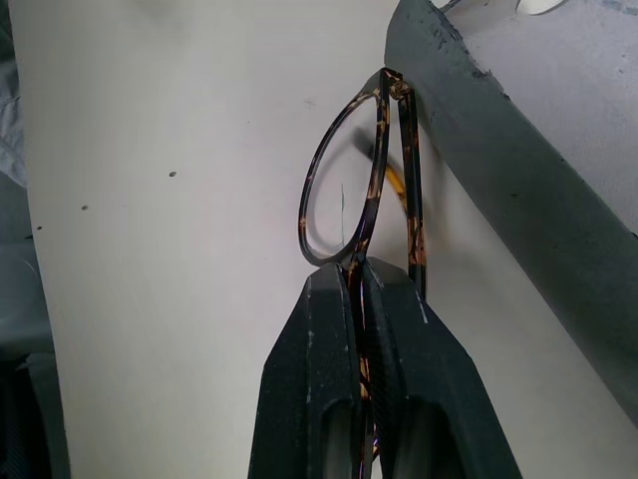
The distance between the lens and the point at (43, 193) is 169 millimeters.
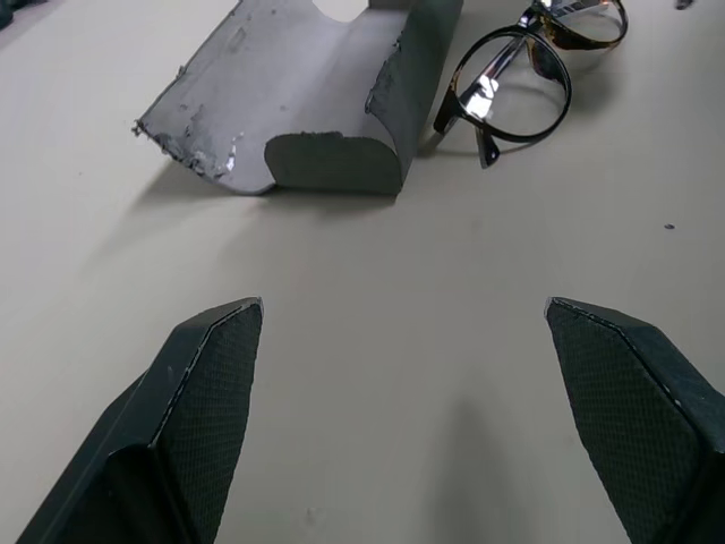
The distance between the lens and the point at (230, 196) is 207 millimeters.
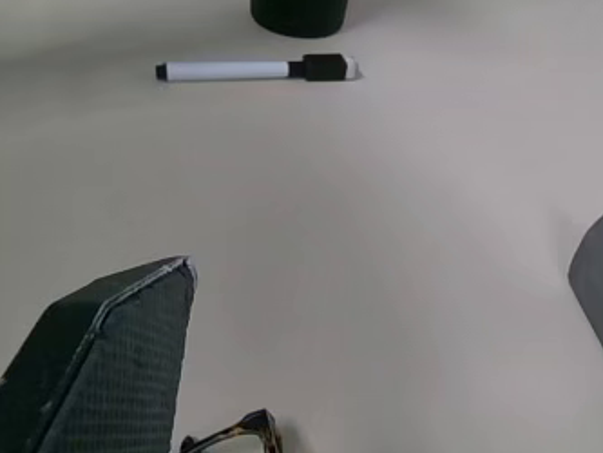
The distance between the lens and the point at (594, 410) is 239 millimeters.
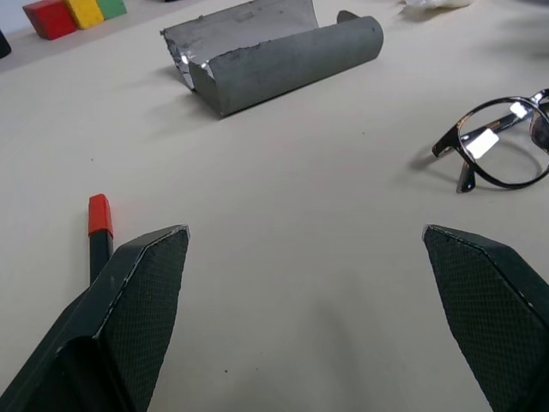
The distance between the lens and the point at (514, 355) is 63 millimeters.
